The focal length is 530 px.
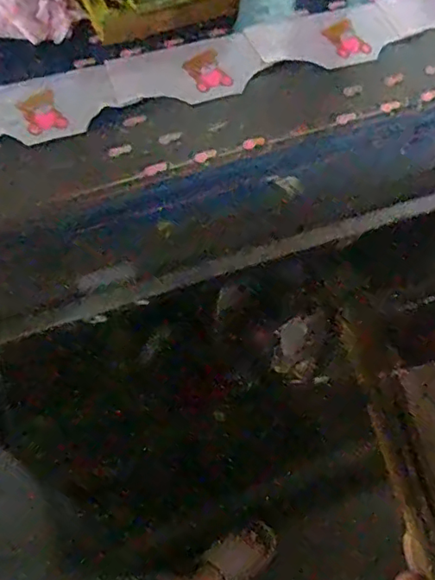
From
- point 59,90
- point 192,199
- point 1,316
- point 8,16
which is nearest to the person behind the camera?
point 1,316

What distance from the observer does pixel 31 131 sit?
2.699 feet

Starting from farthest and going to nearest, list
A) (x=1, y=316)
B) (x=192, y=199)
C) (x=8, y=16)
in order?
(x=8, y=16), (x=192, y=199), (x=1, y=316)

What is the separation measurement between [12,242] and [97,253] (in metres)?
0.12

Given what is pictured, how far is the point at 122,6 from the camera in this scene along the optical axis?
951 millimetres

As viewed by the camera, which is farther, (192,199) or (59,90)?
(59,90)

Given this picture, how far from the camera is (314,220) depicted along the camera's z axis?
0.75m

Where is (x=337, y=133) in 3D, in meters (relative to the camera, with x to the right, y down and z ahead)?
(0.184, -0.241, 0.841)

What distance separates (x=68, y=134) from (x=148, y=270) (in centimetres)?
28.6

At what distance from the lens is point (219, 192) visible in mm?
755

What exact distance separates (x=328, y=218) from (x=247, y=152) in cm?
15.8

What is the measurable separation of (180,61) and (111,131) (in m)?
0.19

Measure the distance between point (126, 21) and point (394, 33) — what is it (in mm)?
462

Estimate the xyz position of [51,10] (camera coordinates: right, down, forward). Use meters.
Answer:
(-0.291, -0.486, 0.958)

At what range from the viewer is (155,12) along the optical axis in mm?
948

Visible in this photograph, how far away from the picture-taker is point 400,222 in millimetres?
781

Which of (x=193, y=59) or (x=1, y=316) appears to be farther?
(x=193, y=59)

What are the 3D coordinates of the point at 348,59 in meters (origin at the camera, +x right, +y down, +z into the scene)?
(0.217, -0.381, 0.912)

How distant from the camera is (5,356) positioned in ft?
2.08

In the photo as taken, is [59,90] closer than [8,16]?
Yes

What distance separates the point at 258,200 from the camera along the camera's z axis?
0.76 m

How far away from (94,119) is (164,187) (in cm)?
18.4

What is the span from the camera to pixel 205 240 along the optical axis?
0.72 m
